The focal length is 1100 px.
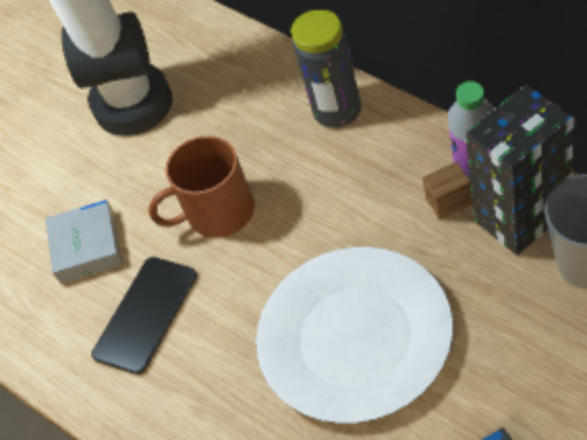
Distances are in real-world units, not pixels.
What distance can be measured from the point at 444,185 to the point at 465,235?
0.06 m

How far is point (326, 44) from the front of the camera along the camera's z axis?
4.138ft

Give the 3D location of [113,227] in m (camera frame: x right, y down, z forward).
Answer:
(-0.211, 0.009, 1.338)

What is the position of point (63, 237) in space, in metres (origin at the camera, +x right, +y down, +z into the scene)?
(-0.267, 0.021, 1.335)

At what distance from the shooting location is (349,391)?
117.1 centimetres

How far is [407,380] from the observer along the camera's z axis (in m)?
1.16

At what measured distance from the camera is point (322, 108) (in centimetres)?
135.1

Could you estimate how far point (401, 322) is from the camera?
120.7 centimetres

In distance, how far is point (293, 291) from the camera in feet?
4.09

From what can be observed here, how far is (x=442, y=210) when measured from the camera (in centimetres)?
126.3

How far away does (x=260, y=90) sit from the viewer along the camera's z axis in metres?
1.44

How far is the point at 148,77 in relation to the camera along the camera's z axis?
144.5 cm

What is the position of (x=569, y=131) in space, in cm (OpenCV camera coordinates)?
(28.8, -9.2, 112.7)
